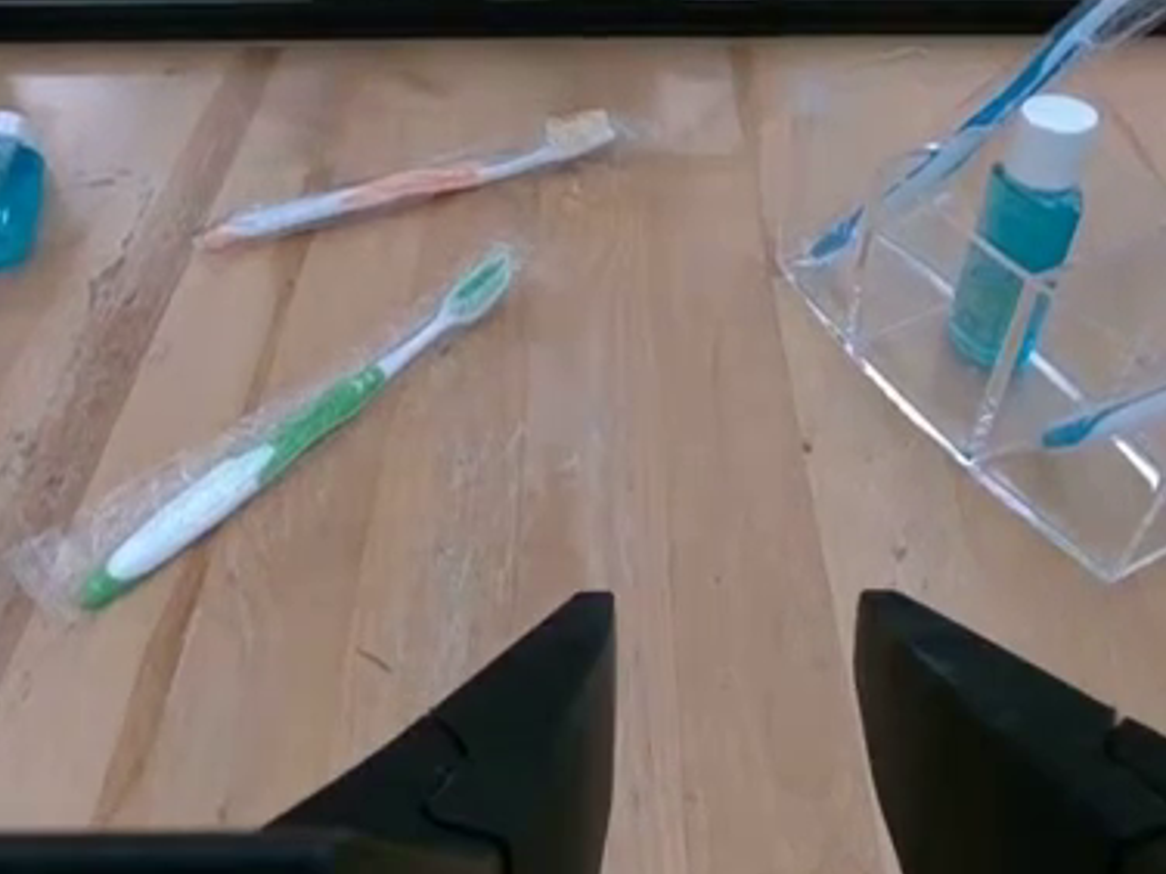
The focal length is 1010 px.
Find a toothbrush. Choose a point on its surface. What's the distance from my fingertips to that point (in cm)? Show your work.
Where the fingertips would meet: at (736, 627), depth: about 10.9 cm
Toothbrush: at (249, 469), depth: about 31.8 cm
Forward = object depth - fingertip depth = 31.8 - 10.9 = 20.9 cm
Right of the fingertips: about -13.5 cm
Down from the fingertips: about -1.4 cm
Straight-line distance = sqrt(forward^2 + right^2 + down^2) = sqrt(20.9^2 + (-13.5)^2 + (-1.4)^2) = 24.9 cm
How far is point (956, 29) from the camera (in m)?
0.542
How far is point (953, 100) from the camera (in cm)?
49.5
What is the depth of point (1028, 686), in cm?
8.0
